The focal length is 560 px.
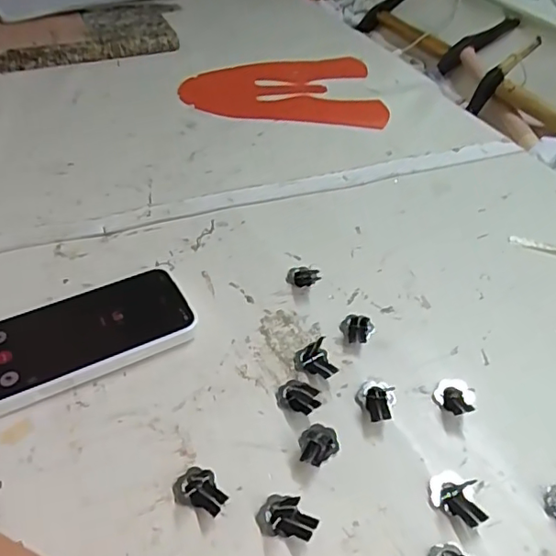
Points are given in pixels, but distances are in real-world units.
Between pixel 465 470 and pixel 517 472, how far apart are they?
0.108ft

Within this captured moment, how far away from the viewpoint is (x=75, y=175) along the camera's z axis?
0.594 meters

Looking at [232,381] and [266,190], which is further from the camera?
[266,190]

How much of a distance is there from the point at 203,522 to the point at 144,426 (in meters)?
0.079

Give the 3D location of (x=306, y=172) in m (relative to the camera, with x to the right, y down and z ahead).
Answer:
(0.031, -0.114, 0.605)

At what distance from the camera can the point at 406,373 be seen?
0.413 m

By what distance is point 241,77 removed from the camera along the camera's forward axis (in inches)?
31.39

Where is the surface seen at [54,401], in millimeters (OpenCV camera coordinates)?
(-154, 85, 384)

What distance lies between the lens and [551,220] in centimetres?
55.4

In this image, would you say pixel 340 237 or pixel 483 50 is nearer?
pixel 340 237

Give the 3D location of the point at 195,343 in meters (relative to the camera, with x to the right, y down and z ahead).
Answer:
(-0.063, 0.050, 0.425)

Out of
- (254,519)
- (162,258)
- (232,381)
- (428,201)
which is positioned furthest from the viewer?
(428,201)

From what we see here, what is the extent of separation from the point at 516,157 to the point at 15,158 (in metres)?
0.581

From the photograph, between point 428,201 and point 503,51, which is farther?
point 503,51

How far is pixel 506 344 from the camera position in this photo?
0.438 m

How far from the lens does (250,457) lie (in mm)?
360

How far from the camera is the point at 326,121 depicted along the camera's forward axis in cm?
70.7

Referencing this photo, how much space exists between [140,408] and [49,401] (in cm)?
6.3

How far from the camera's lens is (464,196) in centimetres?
58.0

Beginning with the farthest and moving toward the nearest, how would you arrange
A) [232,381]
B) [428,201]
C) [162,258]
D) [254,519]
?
[428,201] → [162,258] → [232,381] → [254,519]

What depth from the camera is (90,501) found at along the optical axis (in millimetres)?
337

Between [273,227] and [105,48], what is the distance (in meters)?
0.468

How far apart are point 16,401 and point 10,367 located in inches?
1.14
